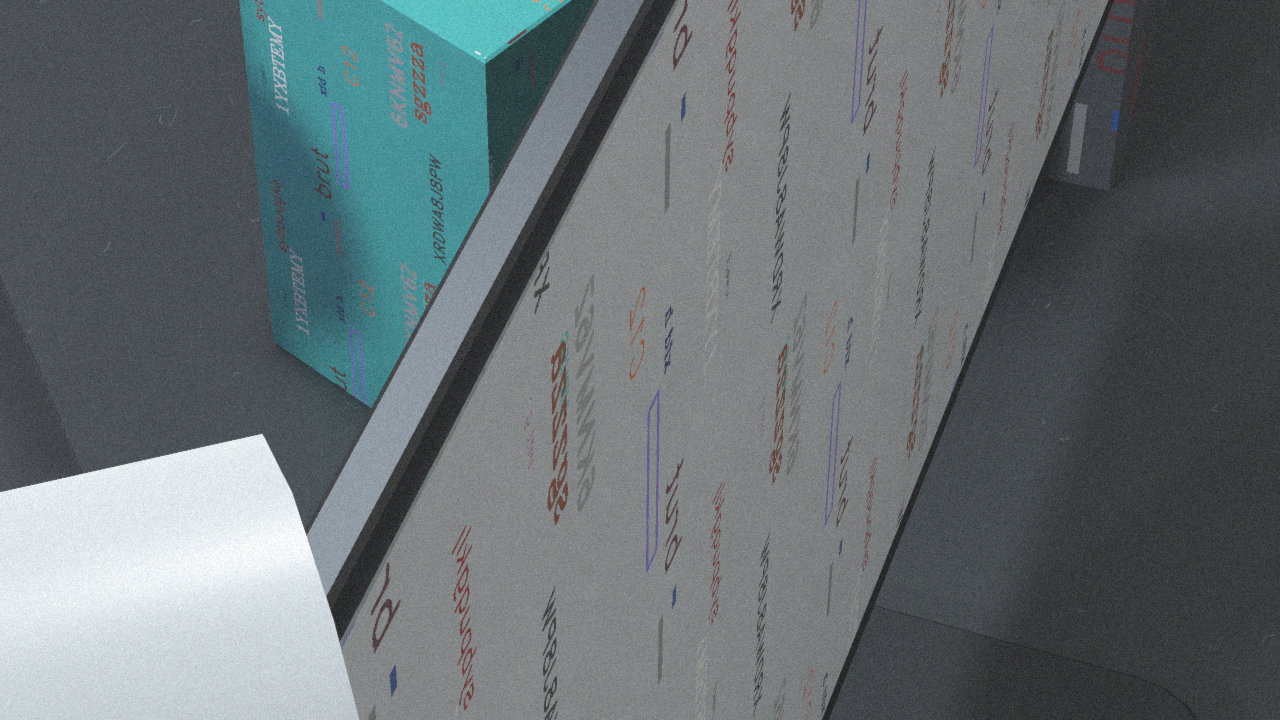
**Please tell me the depth of the point at (1084, 118) as seen from the camera. (in mm)**
1094

**Depth estimate for the point at (850, 313), please. (in mm)**
724

**What depth does the camera see the point at (435, 14) at? (in mm)**
916

